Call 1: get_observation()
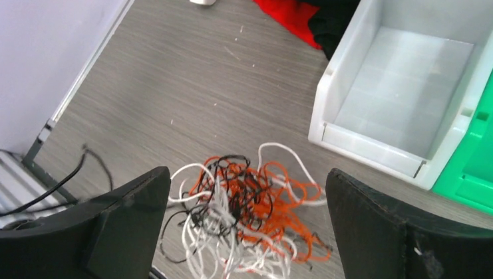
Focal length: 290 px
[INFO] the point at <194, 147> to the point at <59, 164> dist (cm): 25.1
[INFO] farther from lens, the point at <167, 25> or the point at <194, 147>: point at <167, 25>
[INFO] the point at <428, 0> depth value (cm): 27.9
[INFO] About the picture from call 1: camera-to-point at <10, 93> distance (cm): 50.5
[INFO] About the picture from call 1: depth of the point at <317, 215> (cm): 30.3
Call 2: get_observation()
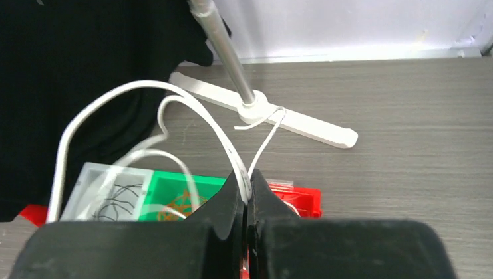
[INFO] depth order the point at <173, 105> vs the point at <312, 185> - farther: point at <173, 105>
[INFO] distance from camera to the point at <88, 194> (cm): 44.8
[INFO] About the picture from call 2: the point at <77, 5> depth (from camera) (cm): 31.1
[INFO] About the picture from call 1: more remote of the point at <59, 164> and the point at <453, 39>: point at <59, 164>
